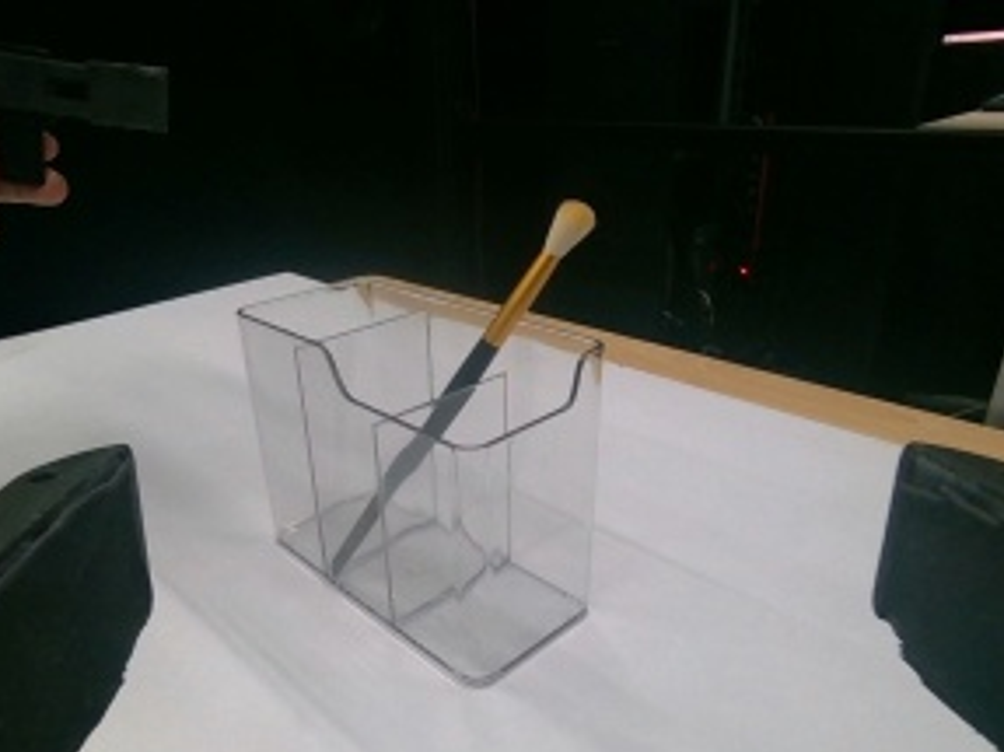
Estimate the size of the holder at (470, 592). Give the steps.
Physical size: about 12.8 cm
Edge pixels: (404, 638), (423, 292)
Apparent size = sqrt((423 - 404)^2 + (638 - 292)^2) = 347 px
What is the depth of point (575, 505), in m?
0.247
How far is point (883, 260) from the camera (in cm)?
149.8
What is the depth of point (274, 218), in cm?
143.3
